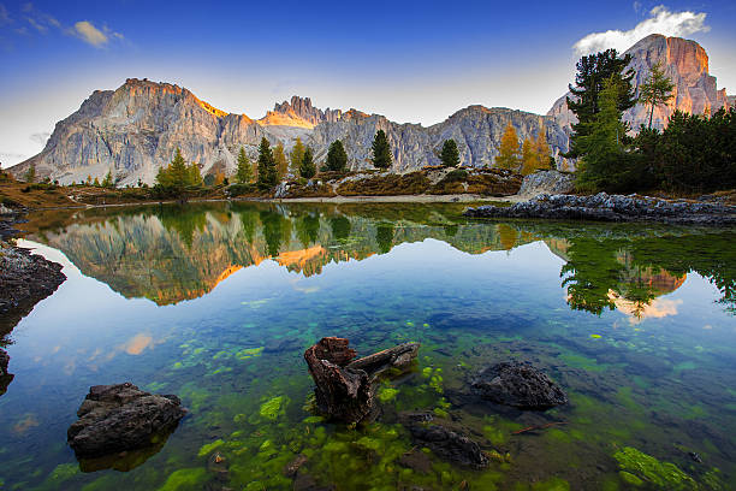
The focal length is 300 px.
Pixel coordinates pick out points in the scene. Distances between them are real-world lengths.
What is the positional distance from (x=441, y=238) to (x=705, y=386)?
16.6 m

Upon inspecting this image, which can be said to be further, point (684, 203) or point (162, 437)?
point (684, 203)

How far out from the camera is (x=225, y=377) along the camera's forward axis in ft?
21.3

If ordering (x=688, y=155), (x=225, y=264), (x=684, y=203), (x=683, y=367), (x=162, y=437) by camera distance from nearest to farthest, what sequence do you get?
(x=162, y=437)
(x=683, y=367)
(x=225, y=264)
(x=684, y=203)
(x=688, y=155)

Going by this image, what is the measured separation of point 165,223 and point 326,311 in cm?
3783

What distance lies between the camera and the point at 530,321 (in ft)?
28.3

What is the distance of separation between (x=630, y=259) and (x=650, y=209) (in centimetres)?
1818

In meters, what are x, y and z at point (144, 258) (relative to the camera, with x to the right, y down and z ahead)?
(-13.75, 0.78, 18.67)

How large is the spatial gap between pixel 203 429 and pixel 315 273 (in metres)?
9.31

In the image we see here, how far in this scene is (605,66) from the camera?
52938 millimetres

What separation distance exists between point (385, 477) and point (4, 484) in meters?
5.06

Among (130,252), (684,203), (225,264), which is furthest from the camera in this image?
(684,203)

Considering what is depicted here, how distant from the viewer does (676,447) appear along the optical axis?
165 inches

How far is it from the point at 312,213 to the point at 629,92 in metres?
60.5

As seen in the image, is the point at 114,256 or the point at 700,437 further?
the point at 114,256

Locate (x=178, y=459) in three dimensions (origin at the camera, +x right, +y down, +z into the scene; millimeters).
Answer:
(-2751, 3100, 4398)

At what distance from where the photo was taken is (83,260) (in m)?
18.7

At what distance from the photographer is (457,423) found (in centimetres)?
485

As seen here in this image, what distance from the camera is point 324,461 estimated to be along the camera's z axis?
13.7ft

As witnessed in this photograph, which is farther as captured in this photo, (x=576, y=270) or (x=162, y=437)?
(x=576, y=270)

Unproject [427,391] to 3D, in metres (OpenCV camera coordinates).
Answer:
(1.11, 2.73, 5.67)

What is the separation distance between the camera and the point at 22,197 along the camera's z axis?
7131 cm

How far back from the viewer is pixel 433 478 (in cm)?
388
